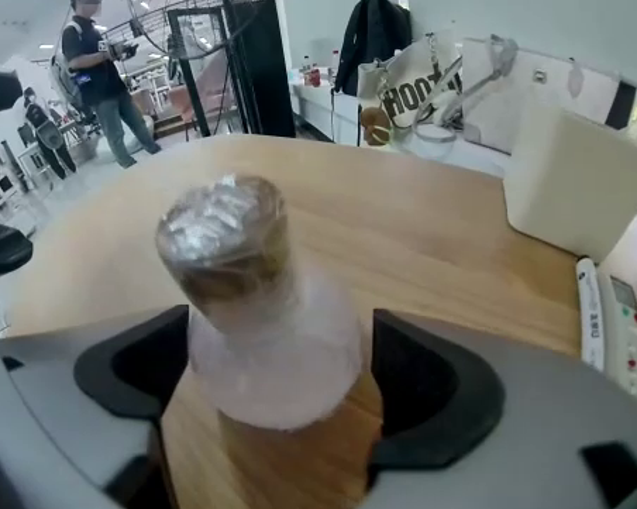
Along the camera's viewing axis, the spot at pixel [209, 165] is 0.277 meters out.
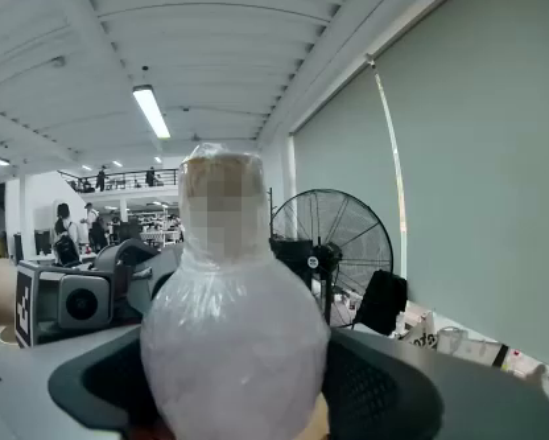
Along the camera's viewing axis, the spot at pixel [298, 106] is 2.616 meters out.
